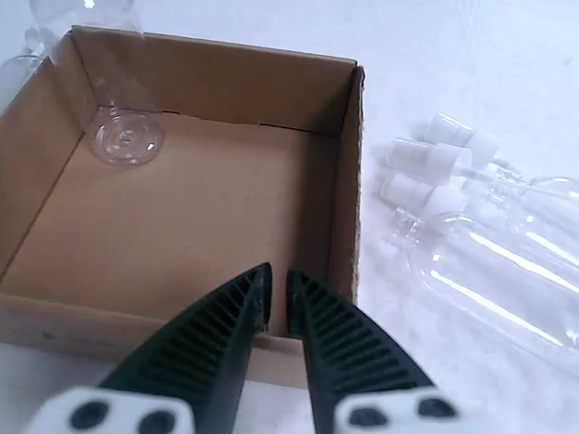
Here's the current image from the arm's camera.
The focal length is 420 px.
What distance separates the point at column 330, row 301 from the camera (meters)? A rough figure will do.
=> About 0.12 meters.
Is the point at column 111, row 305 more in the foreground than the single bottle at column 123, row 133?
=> Yep.
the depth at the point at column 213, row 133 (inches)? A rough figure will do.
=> About 10 inches.
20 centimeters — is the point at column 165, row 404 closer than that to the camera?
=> Yep.
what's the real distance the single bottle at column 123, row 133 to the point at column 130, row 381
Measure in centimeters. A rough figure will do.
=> About 18 centimeters.
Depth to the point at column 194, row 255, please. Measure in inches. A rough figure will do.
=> About 8 inches.
